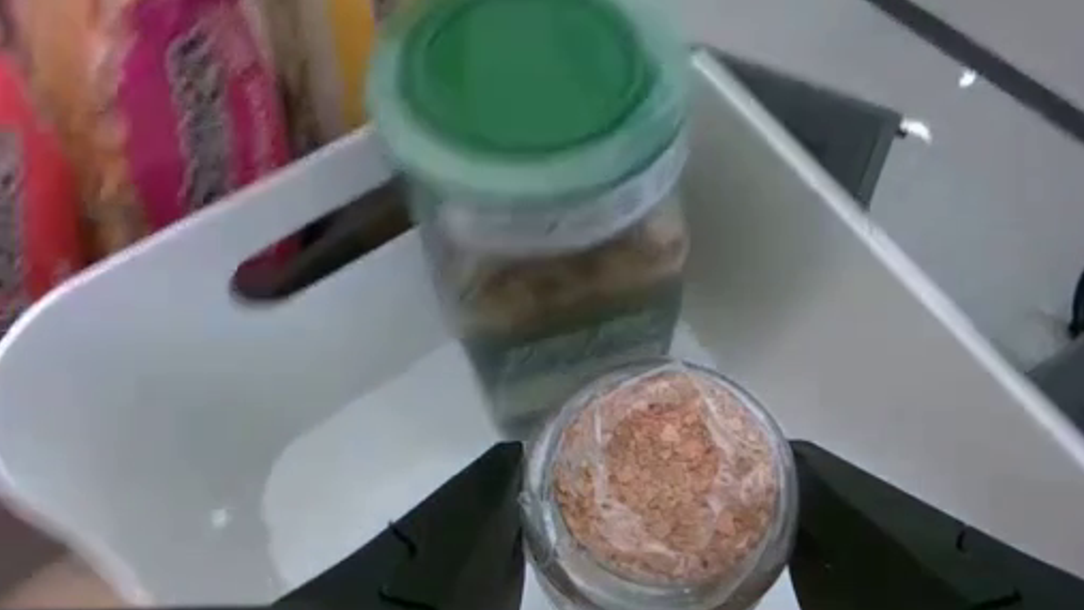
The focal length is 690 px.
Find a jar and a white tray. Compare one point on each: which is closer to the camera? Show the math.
Jar: pixel (657, 482), depth ≈ 9.0 cm
White tray: pixel (210, 431), depth ≈ 15.2 cm
Comparison: 9.0 < 15.2
Closer to the camera: jar
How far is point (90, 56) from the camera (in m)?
0.101
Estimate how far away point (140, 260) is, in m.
0.114
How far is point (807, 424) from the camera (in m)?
0.162
